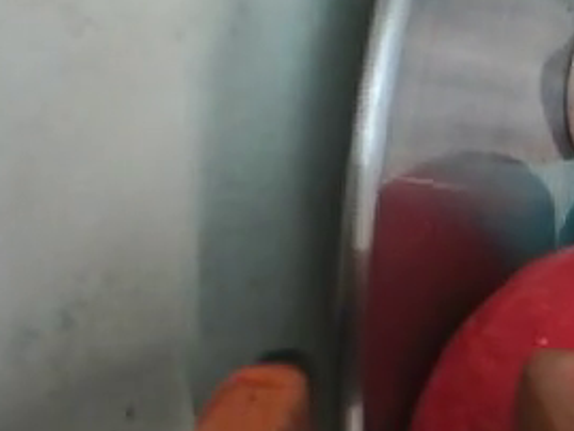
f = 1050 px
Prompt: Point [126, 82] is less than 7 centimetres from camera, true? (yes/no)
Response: No.

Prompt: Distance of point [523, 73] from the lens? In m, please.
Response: Estimated at 0.177 metres.

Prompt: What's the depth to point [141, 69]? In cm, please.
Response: 11.3 centimetres or so.

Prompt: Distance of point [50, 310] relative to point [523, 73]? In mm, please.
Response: Roughly 97 millimetres.

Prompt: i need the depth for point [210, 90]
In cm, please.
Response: The depth is 12.2 centimetres.

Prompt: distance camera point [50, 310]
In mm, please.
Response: 113 millimetres.

